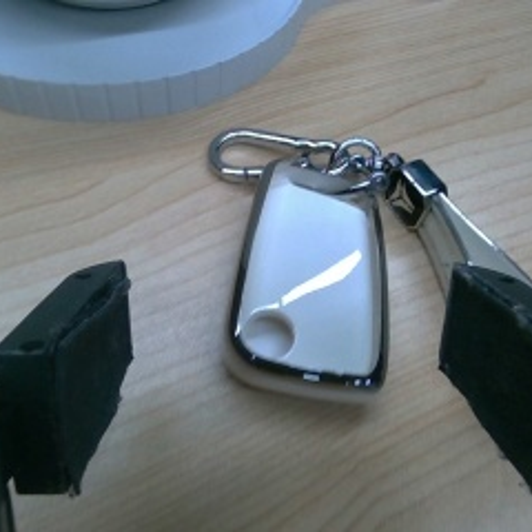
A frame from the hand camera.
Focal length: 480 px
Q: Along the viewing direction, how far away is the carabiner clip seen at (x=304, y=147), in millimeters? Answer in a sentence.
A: Along the camera's viewing axis, the carabiner clip seen at (x=304, y=147) is 159 millimeters out.
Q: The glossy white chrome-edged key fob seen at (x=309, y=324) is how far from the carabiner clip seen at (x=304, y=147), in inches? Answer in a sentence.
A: distance from the carabiner clip seen at (x=304, y=147) to the glossy white chrome-edged key fob seen at (x=309, y=324) is roughly 2.6 inches
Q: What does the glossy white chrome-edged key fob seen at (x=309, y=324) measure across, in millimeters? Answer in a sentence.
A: The width of the glossy white chrome-edged key fob seen at (x=309, y=324) is 39 millimeters.
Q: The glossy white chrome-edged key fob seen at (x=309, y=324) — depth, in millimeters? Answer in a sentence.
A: Along the camera's viewing axis, the glossy white chrome-edged key fob seen at (x=309, y=324) is 119 millimeters out.
